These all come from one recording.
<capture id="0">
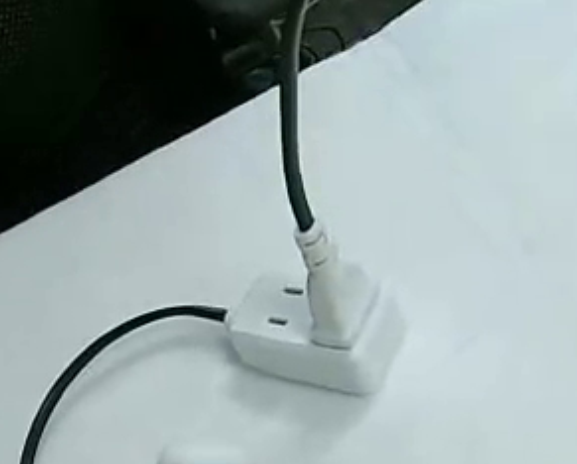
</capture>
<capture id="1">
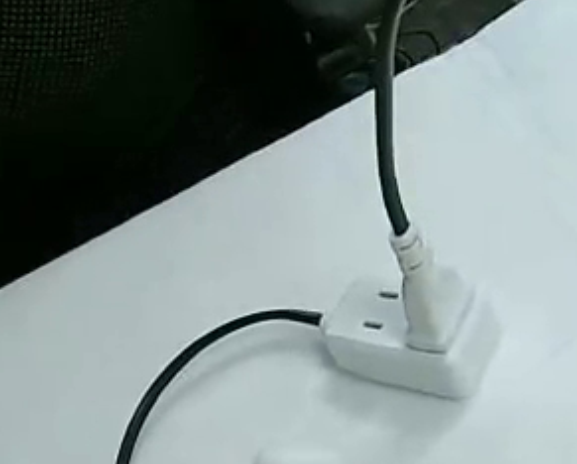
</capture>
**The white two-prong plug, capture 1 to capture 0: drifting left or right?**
Left

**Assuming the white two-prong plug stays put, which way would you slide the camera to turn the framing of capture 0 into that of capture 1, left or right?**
Left

